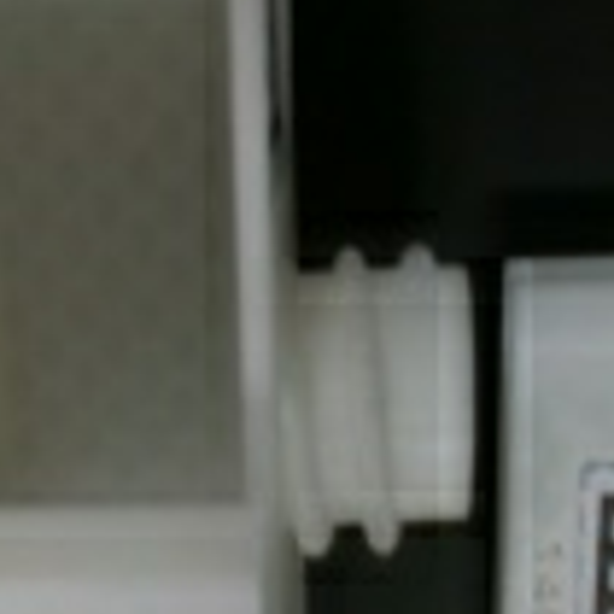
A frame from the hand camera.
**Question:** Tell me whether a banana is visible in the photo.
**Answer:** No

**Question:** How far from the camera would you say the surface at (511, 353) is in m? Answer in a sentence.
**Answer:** Judging by eye, the surface at (511, 353) is 0.146 m from the camera.

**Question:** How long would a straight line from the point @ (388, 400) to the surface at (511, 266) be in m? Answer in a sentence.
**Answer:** Measured point to point, the point @ (388, 400) and the surface at (511, 266) are 0.042 m apart.

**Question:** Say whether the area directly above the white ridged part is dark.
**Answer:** Yes, the area directly above it is nearly black.

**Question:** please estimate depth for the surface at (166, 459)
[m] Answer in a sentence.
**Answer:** The camera is separated from the surface at (166, 459) by 0.162 m.

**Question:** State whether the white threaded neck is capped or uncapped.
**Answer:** Uncapped

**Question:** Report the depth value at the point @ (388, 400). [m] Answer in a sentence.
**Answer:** Measured from the camera, the point @ (388, 400) is 0.119 m away.

